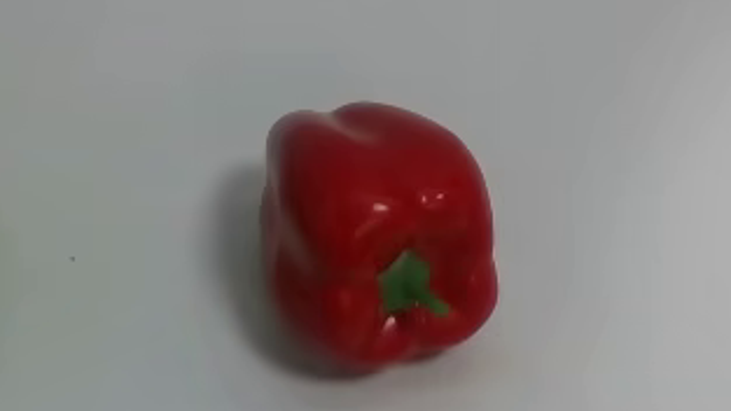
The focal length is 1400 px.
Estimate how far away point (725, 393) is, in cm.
45.6
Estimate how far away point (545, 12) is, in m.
0.572
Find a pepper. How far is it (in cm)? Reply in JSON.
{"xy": [377, 220], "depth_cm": 42.2}
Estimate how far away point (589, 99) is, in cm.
54.1
